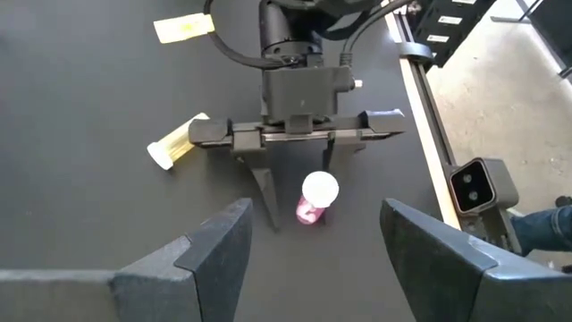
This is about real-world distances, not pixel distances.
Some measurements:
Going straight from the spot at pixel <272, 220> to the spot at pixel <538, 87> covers 2.003 m.
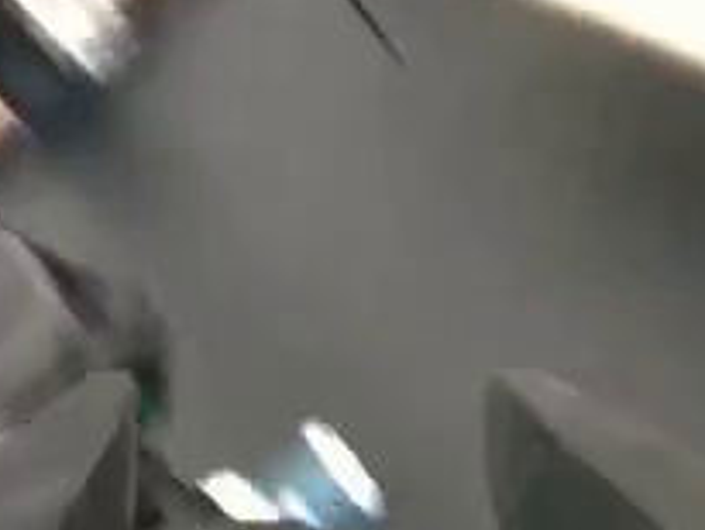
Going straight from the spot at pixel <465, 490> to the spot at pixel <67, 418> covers 0.391 m.
